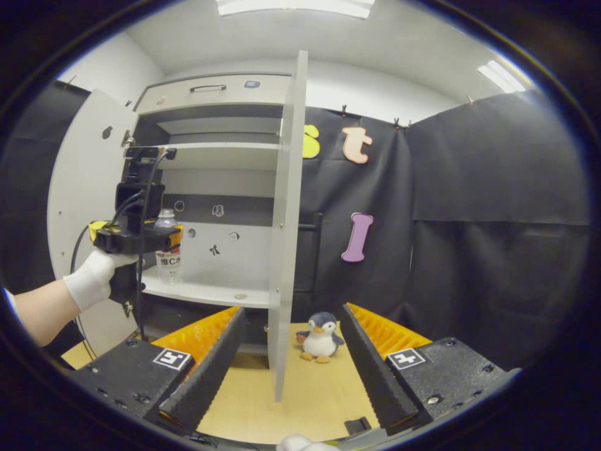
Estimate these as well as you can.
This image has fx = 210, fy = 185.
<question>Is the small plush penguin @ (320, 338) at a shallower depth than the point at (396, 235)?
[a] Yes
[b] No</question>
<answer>[a]</answer>
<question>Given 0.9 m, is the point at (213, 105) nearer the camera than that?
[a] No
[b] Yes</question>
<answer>[b]</answer>
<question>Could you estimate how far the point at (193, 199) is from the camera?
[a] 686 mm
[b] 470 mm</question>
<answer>[a]</answer>
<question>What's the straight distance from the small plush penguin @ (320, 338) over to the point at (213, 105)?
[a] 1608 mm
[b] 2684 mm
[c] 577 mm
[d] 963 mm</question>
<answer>[d]</answer>
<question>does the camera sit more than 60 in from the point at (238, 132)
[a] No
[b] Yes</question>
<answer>[a]</answer>
